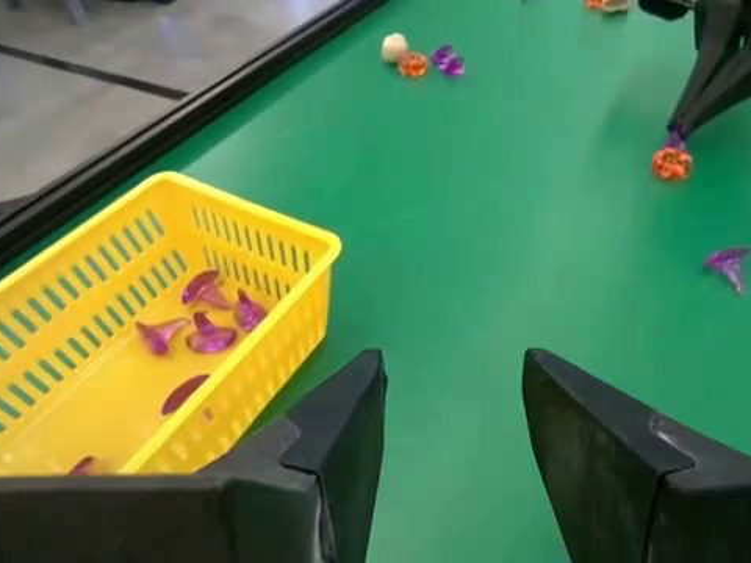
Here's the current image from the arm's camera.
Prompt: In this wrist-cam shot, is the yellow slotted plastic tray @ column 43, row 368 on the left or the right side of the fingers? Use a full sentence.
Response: In this image, the yellow slotted plastic tray @ column 43, row 368 sits on the gripper's left.

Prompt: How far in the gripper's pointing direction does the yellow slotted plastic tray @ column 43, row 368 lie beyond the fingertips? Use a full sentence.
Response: Ignoring sideways offset, the yellow slotted plastic tray @ column 43, row 368 is ahead of the fingertips along the gripper's axis by 9.7 cm.

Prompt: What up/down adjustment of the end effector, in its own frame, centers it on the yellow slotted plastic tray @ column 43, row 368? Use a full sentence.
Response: The gripper's vertical error to the yellow slotted plastic tray @ column 43, row 368, expressed in its own frame, is 5.3 cm down.

